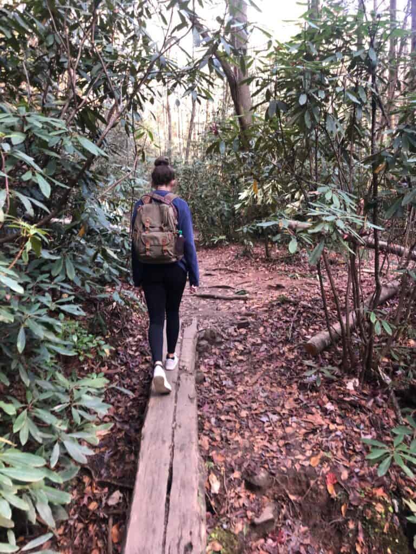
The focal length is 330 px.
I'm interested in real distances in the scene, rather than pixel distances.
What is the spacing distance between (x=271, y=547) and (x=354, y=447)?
0.95 metres

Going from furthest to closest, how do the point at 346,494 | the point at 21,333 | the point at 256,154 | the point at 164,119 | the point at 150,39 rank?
1. the point at 164,119
2. the point at 256,154
3. the point at 150,39
4. the point at 346,494
5. the point at 21,333

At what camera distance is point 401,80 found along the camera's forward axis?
288 cm

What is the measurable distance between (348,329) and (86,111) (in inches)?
109

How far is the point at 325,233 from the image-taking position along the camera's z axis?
205 cm

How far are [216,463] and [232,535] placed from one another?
1.53 feet

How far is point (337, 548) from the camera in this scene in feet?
6.72

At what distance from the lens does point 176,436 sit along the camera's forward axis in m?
2.23

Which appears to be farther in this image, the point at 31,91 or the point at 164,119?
the point at 164,119

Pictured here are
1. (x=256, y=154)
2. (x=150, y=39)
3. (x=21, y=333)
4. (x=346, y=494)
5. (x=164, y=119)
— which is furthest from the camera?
(x=164, y=119)

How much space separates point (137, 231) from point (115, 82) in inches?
52.5

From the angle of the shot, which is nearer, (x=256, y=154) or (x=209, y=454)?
(x=209, y=454)

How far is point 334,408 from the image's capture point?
9.33 feet

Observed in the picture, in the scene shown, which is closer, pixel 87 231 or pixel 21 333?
pixel 21 333

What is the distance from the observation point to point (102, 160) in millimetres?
6477

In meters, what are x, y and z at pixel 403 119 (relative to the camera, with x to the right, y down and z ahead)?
(1.35, -1.08, 2.30)

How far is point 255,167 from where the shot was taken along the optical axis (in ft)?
11.3

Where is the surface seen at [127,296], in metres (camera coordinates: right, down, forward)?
(-0.86, 0.21, 3.56)

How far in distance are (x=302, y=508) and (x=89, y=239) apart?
2829 mm

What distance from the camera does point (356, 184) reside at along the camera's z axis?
3.39 metres

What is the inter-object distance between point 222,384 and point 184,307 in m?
2.16

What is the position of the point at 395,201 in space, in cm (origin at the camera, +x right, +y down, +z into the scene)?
(130, -52, 231)

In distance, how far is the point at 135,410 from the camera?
286cm
